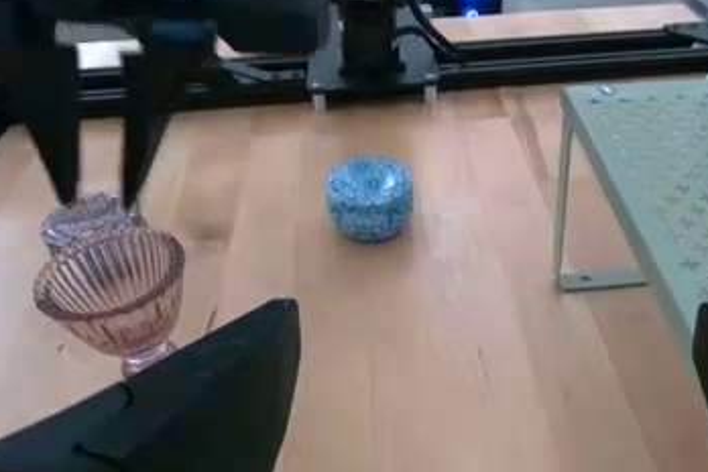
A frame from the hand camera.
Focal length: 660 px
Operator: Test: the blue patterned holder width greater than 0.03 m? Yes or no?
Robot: Yes
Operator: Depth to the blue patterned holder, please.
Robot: 0.463 m
